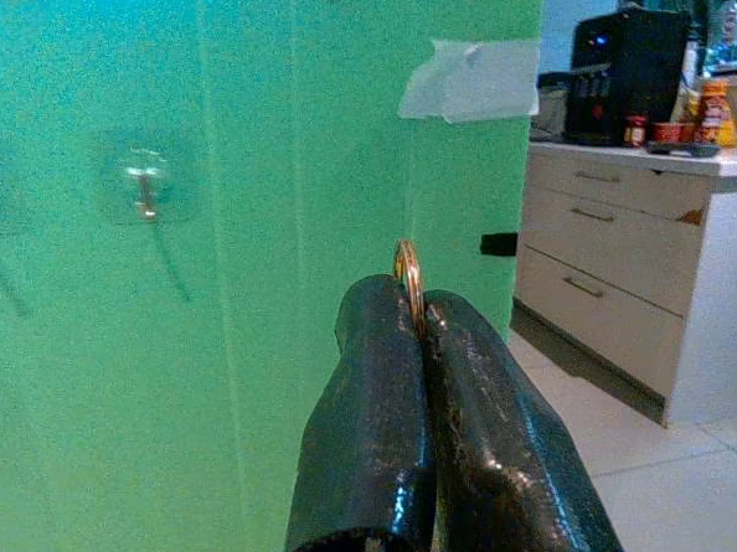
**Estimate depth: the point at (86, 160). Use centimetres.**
28.1 cm from the camera.

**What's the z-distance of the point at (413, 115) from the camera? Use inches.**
Close to 11.8 in.

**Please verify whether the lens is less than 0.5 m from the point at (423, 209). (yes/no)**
Yes

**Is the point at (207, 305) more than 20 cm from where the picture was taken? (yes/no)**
Yes

